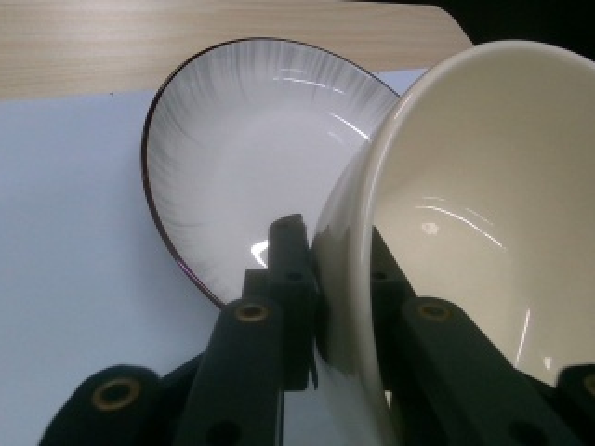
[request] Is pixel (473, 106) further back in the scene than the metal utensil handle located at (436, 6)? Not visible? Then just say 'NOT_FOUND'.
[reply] NOT_FOUND
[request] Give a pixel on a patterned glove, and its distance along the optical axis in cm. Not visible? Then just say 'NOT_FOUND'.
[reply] NOT_FOUND
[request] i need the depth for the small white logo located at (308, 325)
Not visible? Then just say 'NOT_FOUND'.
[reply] NOT_FOUND
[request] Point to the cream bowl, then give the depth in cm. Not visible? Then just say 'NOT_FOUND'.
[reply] (517, 214), 13.4 cm
